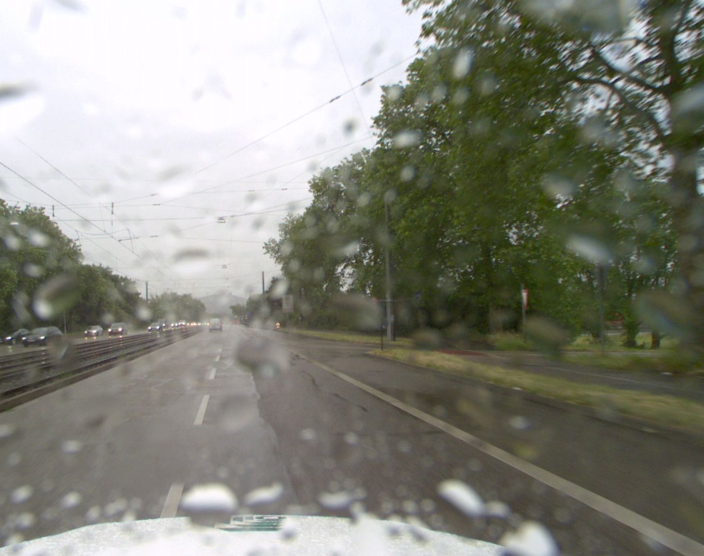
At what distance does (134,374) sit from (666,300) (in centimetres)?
6626

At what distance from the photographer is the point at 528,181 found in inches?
708

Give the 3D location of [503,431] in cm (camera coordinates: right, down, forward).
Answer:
(186, 199, 727)

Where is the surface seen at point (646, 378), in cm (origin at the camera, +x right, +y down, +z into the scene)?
(610, 220, 1292)

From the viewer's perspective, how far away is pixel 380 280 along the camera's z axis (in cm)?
4300

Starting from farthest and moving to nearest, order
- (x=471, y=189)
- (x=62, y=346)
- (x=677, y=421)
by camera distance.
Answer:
(x=62, y=346) → (x=471, y=189) → (x=677, y=421)

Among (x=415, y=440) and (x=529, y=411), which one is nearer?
(x=415, y=440)

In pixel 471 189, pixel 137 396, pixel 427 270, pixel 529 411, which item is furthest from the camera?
pixel 427 270

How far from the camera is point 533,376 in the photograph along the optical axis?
12.1 metres

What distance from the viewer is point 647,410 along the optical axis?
822 centimetres

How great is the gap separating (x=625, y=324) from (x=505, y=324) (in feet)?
105

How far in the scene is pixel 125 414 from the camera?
769 centimetres

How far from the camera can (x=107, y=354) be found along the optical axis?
76.8 feet

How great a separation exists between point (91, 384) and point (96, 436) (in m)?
5.75

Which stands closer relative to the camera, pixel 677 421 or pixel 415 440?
pixel 415 440

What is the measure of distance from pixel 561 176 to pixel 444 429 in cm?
1041

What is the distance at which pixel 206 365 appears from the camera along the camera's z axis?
55.1ft

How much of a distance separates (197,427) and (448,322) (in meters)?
40.9

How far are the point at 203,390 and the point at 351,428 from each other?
4.66 m

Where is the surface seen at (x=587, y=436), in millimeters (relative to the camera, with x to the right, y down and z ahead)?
(2789, 1967, 7198)

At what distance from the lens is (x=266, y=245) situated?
79.4 m

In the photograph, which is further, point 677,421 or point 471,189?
point 471,189

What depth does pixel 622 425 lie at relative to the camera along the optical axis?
26.4ft
